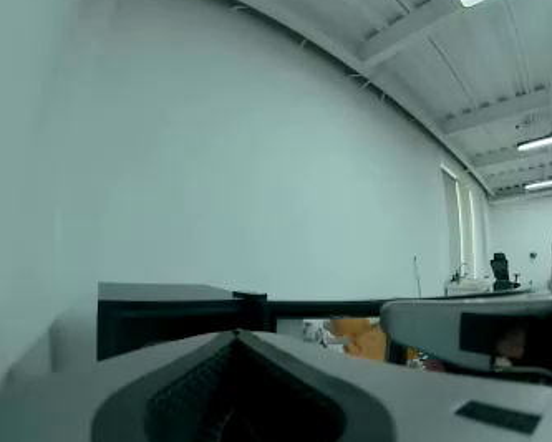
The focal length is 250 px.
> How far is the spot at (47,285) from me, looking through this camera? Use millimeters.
around 621 millimeters
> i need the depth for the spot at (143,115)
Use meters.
around 0.891 meters
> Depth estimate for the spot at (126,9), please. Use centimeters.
around 86.0 centimeters
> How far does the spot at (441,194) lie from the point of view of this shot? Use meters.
around 2.840 meters
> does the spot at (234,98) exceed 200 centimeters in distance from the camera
no
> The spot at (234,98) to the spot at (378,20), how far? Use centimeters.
around 135.1 centimeters
